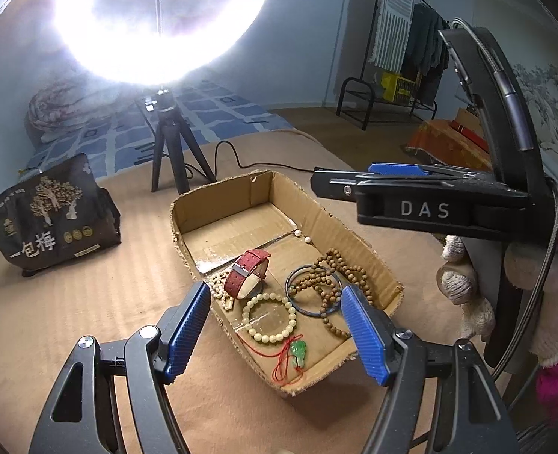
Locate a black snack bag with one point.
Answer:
[48, 211]

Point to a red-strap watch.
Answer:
(247, 275)

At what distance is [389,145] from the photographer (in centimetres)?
149.6

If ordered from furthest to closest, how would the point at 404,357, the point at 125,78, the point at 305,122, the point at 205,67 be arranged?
the point at 305,122
the point at 205,67
the point at 125,78
the point at 404,357

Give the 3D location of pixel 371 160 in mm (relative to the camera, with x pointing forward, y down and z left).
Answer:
(1277, -400, -555)

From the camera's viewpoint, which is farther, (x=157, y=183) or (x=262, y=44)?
(x=262, y=44)

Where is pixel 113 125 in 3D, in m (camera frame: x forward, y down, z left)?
(0.633, -0.375, 0.607)

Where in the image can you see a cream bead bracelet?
(269,322)

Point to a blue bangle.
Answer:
[303, 312]

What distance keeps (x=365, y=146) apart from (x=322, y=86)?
0.839m

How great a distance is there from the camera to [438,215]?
2.93 inches

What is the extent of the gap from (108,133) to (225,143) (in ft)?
1.525

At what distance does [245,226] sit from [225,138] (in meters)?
0.338

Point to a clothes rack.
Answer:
(368, 107)

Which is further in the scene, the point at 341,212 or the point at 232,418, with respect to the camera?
the point at 341,212

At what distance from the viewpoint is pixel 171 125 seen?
26.8 cm

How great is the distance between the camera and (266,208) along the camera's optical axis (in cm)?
36.5

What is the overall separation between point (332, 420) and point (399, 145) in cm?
184.2

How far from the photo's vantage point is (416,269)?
1.033 ft

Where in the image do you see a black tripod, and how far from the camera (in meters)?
(171, 147), 0.281 meters

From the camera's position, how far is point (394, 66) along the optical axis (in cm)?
146.4

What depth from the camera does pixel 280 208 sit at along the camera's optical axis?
36.1cm

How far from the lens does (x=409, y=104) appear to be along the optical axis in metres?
1.826
